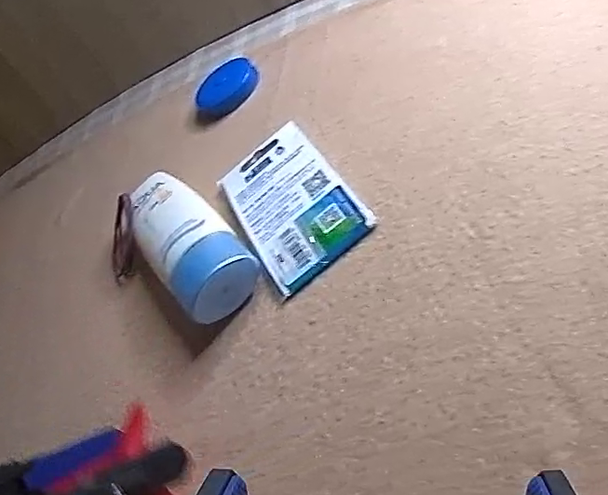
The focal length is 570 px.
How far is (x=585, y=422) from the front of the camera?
17.2 cm

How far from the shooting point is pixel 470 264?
0.23 meters

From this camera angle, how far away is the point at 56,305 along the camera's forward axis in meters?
0.41

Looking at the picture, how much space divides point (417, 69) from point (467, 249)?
0.13 m

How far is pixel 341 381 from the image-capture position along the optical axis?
0.23m

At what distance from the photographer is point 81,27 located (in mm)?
497

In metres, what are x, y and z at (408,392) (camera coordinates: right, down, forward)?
(0.040, 0.056, 0.216)

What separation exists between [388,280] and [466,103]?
10.4 cm

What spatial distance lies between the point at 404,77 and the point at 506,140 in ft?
0.28

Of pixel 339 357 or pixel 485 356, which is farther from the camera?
pixel 339 357

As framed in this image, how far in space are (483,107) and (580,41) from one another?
66mm

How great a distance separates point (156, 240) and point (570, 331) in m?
0.22

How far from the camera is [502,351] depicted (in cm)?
20.3

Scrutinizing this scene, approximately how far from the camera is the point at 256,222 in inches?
12.06

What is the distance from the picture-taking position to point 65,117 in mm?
584

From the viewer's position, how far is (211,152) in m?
0.38

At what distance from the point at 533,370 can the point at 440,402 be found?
3.7cm

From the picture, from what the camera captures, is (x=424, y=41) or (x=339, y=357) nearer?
(x=339, y=357)

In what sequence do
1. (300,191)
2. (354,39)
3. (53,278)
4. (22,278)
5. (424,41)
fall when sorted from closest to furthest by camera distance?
(300,191)
(424,41)
(354,39)
(53,278)
(22,278)

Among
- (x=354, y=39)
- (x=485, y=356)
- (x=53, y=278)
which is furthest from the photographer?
(x=53, y=278)

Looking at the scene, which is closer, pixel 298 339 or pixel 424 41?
pixel 298 339

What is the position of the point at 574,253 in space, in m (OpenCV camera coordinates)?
(0.104, 0.000, 0.207)

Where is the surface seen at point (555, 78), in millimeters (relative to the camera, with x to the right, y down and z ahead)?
(120, -87, 258)
